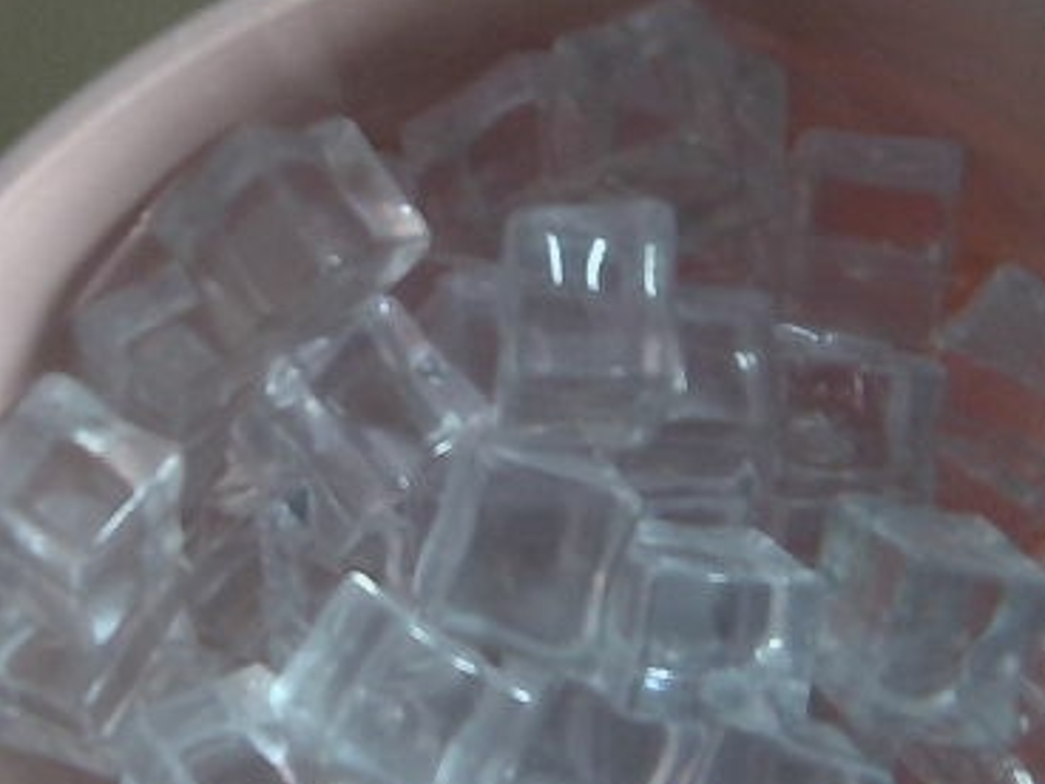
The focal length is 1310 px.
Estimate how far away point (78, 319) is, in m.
0.162
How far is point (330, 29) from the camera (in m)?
0.135
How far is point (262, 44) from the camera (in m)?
0.128
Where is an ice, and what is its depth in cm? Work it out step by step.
Pixel: (592, 367)
Endpoints: (590, 205), (590, 441)
Size in pixels = 441 − 205 = 236 px
Real size ≈ 3.0 cm
Distance = focal length × real size / size in pixels = 1310 × 3.0 / 236 = 16.7 cm
